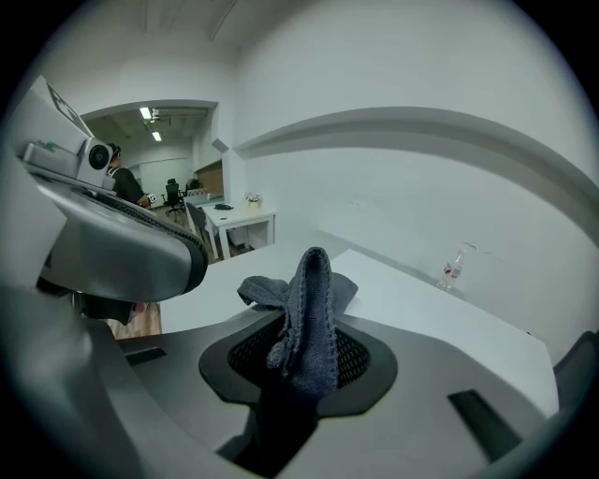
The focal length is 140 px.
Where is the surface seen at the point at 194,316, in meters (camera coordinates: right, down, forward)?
(-0.321, 0.227, 0.335)

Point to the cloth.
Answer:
(314, 300)

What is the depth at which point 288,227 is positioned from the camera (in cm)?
131.8

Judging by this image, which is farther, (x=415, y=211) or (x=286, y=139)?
(x=286, y=139)

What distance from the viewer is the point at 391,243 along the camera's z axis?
709 millimetres

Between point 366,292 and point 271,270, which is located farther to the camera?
point 271,270

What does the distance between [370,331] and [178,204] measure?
5639mm

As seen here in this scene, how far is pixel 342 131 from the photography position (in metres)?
0.718

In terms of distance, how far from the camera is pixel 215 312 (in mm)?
363

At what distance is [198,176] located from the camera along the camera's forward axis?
14.457ft

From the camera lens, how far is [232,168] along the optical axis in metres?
1.628

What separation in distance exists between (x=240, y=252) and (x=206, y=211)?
2.683 ft

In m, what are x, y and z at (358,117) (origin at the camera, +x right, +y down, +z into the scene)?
(0.303, -0.653, 0.571)

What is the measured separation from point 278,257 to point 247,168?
1508mm

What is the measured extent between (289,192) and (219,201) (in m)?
1.371

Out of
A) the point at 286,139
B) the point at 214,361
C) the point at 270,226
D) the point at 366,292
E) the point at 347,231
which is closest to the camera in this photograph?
the point at 214,361

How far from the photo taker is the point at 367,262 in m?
0.220

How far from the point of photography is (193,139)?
398.3 centimetres
